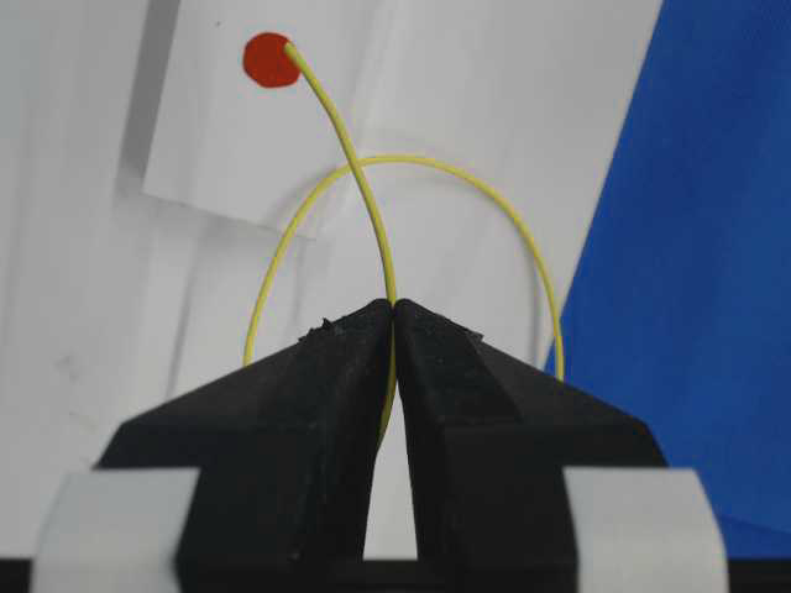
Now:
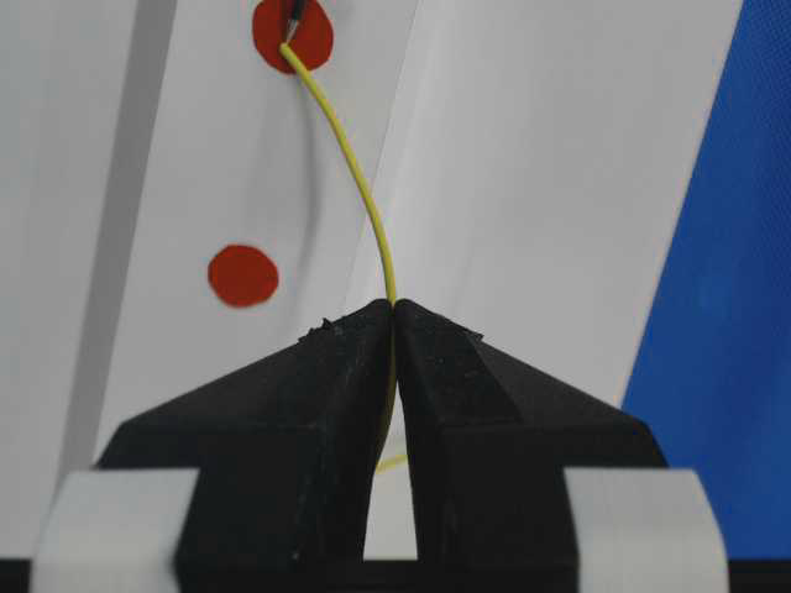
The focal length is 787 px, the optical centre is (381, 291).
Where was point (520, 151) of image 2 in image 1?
out of view
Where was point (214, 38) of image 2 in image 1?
out of view
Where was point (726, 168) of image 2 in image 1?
out of view
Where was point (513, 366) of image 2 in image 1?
on the gripper
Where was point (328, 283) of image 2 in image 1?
out of view
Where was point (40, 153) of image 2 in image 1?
out of view
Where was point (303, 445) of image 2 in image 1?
on the gripper
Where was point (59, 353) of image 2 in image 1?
out of view
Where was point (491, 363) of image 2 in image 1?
on the gripper
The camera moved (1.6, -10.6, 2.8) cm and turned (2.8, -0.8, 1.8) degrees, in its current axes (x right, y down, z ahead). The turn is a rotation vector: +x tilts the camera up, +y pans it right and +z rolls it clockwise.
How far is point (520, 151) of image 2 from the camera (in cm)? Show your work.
In image 1: out of view, so can't triangulate
Depth ≈ 20.5 cm
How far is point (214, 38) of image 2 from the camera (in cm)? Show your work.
In image 1: out of view, so can't triangulate
Depth ≈ 18.2 cm
